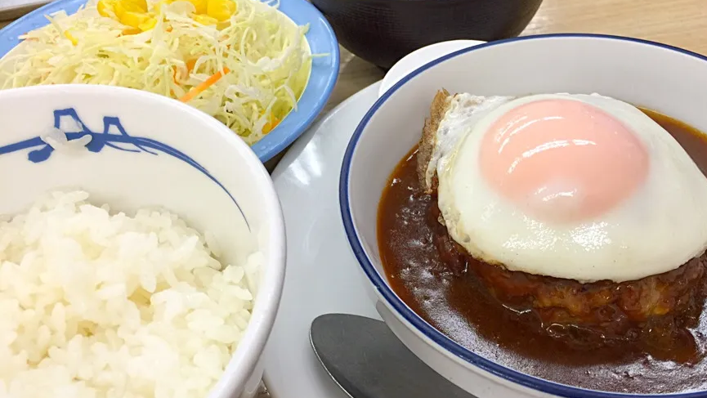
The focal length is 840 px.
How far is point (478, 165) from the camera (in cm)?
25.1
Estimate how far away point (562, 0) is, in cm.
39.8
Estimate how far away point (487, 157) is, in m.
0.251
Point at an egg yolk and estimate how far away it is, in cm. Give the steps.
Pixel: (562, 159)
Opposite edges: (481, 151), (647, 169)
Span in the image = sqrt((647 - 481)^2 + (169 - 151)^2) = 167 px
Real span: about 4.9 cm
Depth = focal length * real span / span in the image = 840 * 4.9 / 167 = 24.6 cm
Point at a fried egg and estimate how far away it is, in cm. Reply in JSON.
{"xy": [570, 186], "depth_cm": 23.8}
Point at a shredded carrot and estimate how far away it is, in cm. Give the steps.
Pixel: (203, 86)
Opposite edges: (181, 100), (228, 69)
Span in the image = sqrt((228 - 181)^2 + (100 - 69)^2) = 56 px
Real span: about 2.3 cm
Depth = focal length * real span / span in the image = 840 * 2.3 / 56 = 34.5 cm
